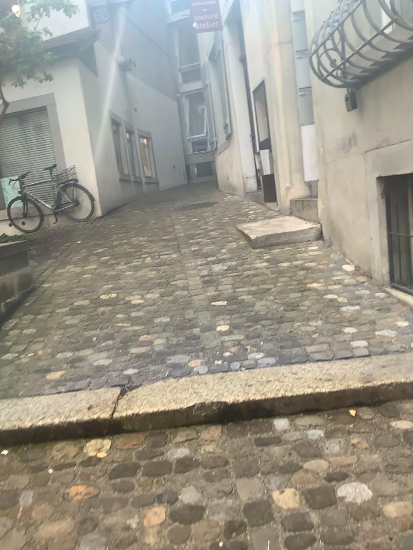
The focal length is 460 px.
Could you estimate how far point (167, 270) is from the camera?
3.89 m

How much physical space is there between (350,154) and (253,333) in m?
1.55

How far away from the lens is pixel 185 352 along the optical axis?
2.52 m

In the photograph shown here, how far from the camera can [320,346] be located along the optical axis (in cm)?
242

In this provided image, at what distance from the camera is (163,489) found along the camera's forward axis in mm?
1676

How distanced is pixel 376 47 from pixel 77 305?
8.39 feet

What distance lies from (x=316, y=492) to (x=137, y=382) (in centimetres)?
101

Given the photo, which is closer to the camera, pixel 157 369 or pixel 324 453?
pixel 324 453

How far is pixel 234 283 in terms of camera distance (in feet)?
11.3

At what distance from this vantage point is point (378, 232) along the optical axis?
3023 mm

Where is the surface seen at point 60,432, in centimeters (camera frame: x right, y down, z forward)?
(-65, 73, 203)

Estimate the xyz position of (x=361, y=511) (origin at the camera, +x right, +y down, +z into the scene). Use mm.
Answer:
(514, 800, 1502)

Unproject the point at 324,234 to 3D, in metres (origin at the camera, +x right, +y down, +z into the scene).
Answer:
(1.08, -0.32, 4.14)

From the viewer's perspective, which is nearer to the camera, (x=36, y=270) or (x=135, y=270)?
(x=135, y=270)

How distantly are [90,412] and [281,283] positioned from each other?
1744 mm

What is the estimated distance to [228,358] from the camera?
7.89ft

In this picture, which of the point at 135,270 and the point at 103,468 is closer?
the point at 103,468

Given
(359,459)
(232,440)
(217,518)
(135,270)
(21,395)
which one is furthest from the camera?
(135,270)

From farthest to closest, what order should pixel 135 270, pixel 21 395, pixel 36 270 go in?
pixel 36 270 > pixel 135 270 > pixel 21 395

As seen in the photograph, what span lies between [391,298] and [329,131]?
152 cm

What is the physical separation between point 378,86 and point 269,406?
202 cm

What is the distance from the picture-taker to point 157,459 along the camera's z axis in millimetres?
1816

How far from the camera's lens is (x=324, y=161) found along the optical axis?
3.86 meters
